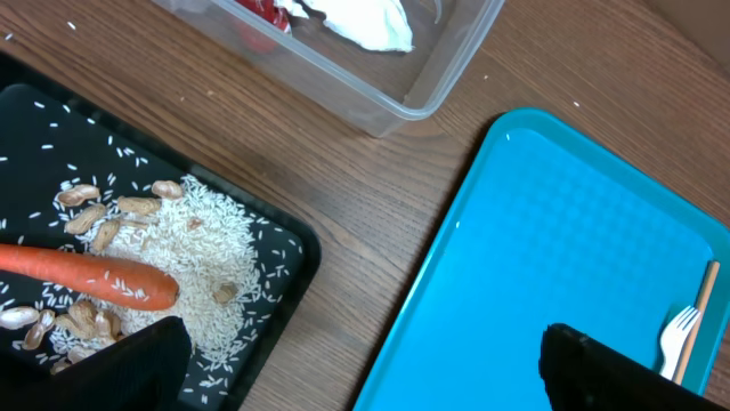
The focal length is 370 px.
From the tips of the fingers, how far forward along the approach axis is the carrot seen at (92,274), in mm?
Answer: 134 mm.
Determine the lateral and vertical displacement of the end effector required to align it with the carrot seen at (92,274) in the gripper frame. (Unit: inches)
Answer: Left 7 in, down 3 in.
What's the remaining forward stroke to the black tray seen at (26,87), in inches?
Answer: 8 in.
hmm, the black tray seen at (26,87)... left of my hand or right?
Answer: Left.
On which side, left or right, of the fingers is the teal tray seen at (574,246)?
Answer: Right.
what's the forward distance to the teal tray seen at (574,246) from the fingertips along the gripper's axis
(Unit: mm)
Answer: 229 mm.
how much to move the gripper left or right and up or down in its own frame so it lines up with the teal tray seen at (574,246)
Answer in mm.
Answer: Right 198 mm, down 116 mm.
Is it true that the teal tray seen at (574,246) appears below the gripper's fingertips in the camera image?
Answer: No.
